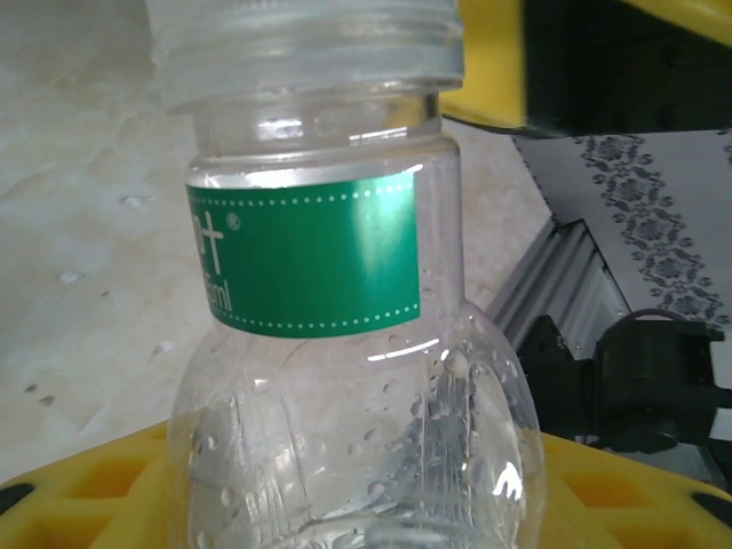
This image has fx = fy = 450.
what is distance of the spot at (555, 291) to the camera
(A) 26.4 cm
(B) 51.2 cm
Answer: (B)
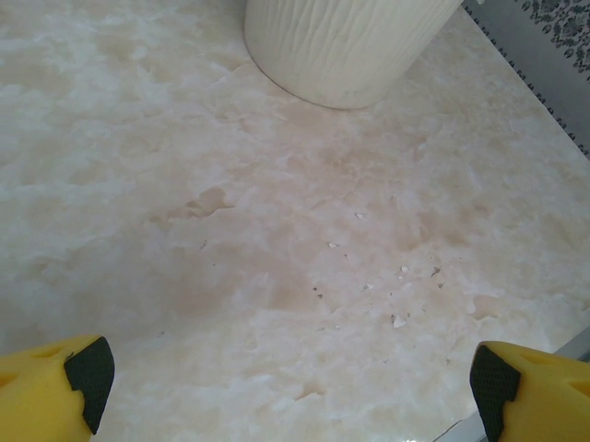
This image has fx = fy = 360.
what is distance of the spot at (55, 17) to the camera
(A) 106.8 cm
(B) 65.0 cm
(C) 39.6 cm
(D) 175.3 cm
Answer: (C)
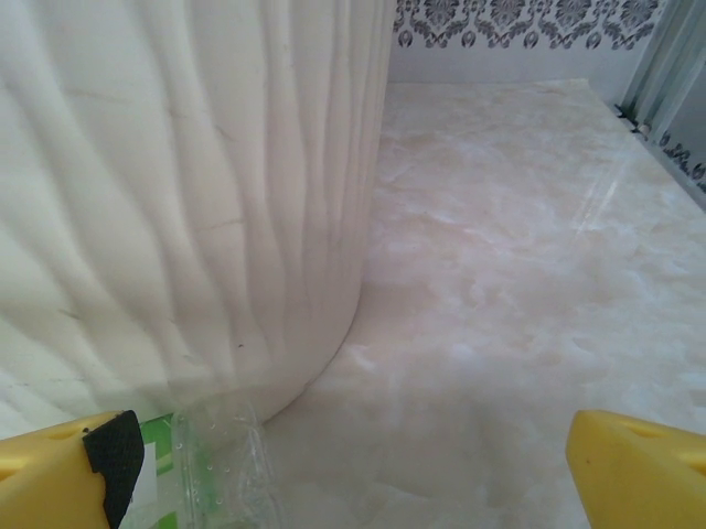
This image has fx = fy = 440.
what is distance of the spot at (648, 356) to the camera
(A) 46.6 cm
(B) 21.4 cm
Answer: (B)
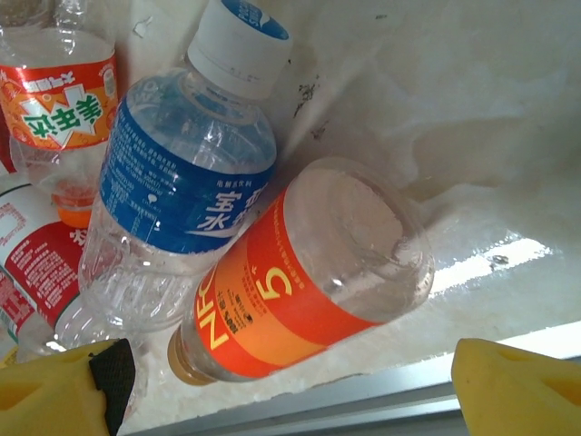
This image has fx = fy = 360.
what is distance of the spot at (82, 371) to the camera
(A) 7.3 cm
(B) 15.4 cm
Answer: (A)
